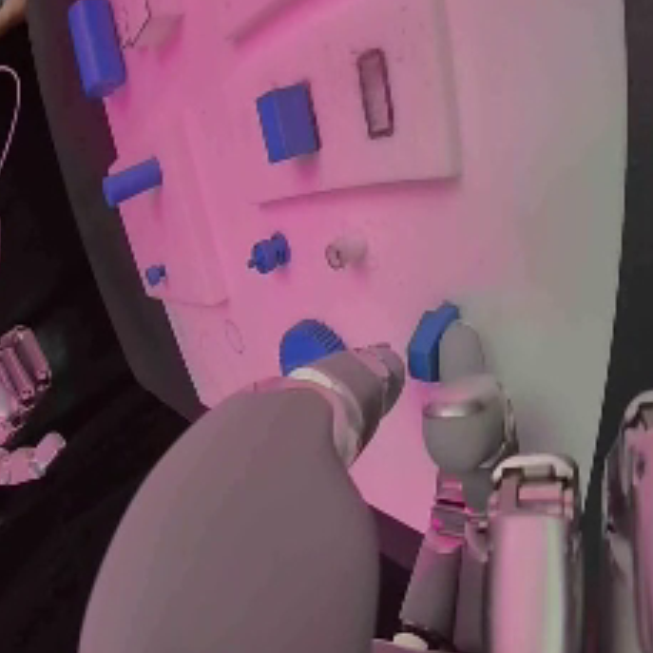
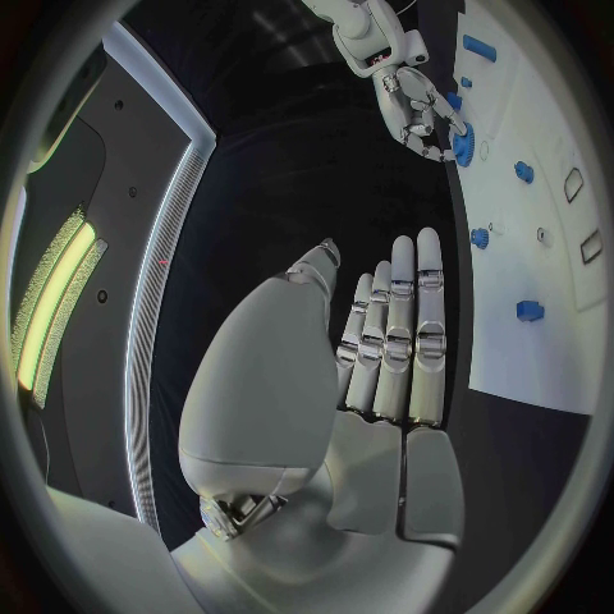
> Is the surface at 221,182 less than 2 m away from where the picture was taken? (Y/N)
Y.
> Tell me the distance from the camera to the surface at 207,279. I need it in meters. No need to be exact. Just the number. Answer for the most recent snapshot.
0.82
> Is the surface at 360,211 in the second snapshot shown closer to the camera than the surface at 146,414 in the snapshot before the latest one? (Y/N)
Y.
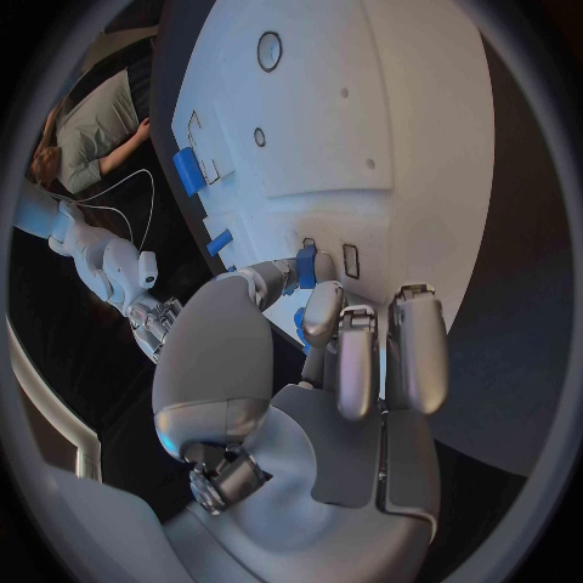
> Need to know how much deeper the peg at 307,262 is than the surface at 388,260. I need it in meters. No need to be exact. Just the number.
0.03
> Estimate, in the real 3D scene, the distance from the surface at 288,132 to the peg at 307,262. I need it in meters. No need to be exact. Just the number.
0.08
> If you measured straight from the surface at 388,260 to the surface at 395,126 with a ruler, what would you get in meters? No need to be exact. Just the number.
0.06
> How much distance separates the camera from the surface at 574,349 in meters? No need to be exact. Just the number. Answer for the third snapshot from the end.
0.13
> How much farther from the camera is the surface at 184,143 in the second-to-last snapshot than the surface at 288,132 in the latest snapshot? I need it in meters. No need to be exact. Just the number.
0.84
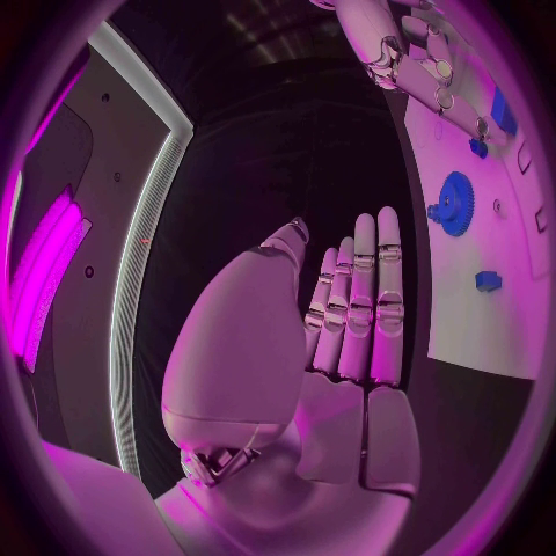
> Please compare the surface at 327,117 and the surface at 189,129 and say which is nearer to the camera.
surface at 327,117
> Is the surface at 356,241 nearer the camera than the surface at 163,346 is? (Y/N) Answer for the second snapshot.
Y.
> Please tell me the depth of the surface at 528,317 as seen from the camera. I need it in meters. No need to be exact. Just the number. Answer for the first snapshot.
0.13
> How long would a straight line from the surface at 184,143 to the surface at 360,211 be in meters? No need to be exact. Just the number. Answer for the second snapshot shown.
1.44
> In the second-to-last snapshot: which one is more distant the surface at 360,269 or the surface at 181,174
surface at 181,174
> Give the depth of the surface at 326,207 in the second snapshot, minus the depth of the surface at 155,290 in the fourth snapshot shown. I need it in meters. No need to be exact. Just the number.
-0.16
